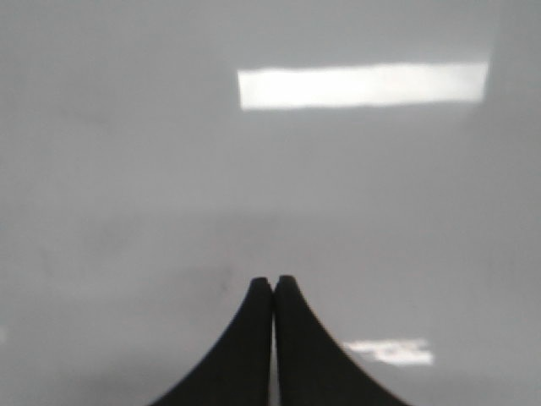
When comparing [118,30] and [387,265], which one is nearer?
[387,265]

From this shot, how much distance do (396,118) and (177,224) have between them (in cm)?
10.9

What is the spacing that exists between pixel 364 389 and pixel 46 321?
16.5 cm

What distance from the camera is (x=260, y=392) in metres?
0.065

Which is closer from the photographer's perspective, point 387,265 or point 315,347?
point 315,347

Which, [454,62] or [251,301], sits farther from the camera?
[454,62]

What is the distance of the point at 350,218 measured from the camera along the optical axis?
18.0cm

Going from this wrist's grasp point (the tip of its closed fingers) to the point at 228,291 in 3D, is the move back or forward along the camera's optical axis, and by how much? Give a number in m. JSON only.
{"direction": "forward", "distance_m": 0.061}

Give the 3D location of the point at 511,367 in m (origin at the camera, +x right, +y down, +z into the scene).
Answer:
(0.093, 0.067, 0.163)

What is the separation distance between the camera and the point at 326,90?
0.192 m

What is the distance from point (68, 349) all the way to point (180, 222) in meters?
0.071

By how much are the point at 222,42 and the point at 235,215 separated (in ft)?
0.278

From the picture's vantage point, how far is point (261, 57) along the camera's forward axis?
198mm

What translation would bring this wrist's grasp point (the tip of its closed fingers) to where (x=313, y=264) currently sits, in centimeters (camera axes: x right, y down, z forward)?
(1.6, -0.2, 6.0)

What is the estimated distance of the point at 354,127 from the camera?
188 millimetres

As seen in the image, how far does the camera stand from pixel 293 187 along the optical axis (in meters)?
0.185

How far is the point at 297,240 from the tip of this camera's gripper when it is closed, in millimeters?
64

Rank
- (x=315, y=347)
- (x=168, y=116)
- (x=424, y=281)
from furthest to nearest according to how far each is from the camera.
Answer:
1. (x=168, y=116)
2. (x=424, y=281)
3. (x=315, y=347)

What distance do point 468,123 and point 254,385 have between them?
0.160m

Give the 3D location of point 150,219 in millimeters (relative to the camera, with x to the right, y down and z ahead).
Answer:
(-55, 11, 187)

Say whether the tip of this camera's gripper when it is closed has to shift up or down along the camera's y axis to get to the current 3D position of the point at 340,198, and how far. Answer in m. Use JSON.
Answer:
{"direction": "up", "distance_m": 0.030}

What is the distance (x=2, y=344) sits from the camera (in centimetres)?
18.1

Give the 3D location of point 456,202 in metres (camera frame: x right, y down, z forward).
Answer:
(0.078, 0.004, 0.178)

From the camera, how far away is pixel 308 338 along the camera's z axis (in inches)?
3.18

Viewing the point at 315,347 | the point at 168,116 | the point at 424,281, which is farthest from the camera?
the point at 168,116

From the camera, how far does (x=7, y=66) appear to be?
208mm

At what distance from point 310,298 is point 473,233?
0.242 ft
